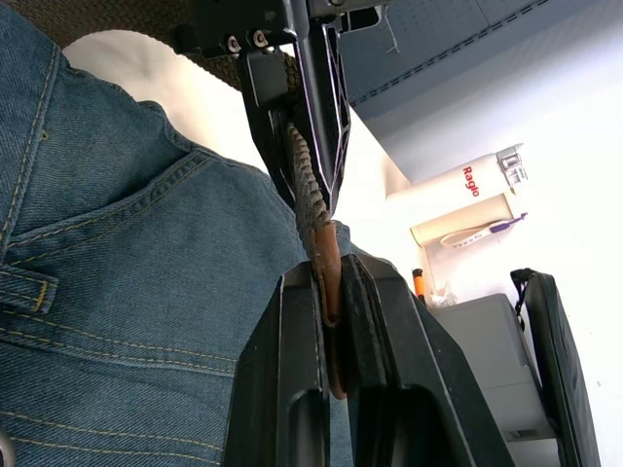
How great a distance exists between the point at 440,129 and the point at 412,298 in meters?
0.883

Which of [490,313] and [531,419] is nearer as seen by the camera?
[531,419]

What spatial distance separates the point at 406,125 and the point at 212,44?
858mm

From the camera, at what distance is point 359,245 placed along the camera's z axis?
46.2 centimetres

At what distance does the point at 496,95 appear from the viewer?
33.07 inches

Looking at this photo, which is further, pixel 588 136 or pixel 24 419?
pixel 588 136

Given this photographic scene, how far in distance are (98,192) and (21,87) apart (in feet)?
0.168

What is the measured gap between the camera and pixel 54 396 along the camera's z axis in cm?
13.9

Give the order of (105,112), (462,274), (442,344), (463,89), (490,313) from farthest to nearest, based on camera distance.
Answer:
(463,89) → (462,274) → (490,313) → (105,112) → (442,344)

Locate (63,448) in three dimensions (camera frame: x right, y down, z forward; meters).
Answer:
(-0.088, 0.078, 0.136)

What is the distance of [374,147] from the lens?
2.297 ft

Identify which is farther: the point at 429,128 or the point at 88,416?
the point at 429,128

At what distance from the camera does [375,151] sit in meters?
0.696

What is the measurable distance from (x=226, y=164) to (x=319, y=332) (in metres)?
0.230

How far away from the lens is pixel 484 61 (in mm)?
783

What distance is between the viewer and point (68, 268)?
0.156 meters

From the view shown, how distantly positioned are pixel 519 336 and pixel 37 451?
0.528 metres

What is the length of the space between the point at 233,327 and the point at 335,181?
4.71 inches

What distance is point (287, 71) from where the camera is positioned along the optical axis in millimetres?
146

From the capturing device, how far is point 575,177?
654 mm

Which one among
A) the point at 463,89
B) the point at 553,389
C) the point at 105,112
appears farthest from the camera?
the point at 463,89

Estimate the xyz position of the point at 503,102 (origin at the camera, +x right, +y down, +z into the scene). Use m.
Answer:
(0.423, -0.278, 0.830)

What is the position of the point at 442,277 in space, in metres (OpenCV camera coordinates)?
(0.238, 0.086, 0.690)
